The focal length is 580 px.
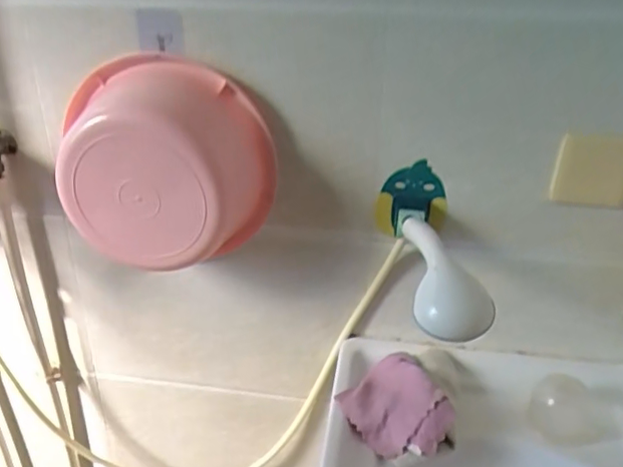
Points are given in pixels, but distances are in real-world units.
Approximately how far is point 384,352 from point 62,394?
0.596 m

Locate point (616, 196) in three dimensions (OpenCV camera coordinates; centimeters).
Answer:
(38.7, -4.6, 73.9)

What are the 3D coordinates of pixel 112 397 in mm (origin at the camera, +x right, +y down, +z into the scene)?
(-367, 303, 1053)

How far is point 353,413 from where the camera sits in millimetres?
750

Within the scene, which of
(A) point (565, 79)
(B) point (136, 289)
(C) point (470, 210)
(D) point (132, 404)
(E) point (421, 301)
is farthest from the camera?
(D) point (132, 404)

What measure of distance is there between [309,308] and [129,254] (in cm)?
31.3

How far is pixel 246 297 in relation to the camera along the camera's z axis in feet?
3.050

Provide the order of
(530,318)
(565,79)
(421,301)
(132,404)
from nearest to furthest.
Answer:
(421,301), (565,79), (530,318), (132,404)

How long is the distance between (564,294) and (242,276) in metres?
0.476

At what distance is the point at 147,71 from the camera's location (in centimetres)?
61.8

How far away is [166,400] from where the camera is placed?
41.05 inches

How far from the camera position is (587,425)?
78.6 centimetres

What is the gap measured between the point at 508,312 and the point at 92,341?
69.1 cm

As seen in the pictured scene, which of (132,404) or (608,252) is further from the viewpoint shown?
(132,404)

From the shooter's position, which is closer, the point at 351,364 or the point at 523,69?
the point at 523,69

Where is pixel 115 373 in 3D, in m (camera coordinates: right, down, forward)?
(-0.351, 0.251, 1.024)

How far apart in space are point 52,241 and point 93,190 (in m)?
0.265

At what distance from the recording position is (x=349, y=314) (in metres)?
0.895

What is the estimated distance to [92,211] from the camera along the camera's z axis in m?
0.695

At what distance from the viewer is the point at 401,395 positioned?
76.0cm

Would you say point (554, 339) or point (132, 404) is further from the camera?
point (132, 404)

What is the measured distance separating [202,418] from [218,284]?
0.303 m

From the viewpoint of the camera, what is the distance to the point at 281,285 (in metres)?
0.914
